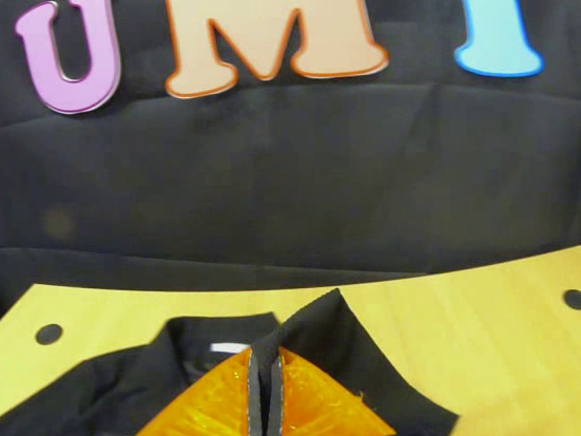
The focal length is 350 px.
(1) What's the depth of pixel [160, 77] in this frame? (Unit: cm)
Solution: Approx. 50.1 cm
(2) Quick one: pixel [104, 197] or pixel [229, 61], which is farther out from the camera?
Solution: Pixel [104, 197]
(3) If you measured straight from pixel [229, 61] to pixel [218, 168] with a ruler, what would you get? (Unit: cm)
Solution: Approx. 20.1 cm
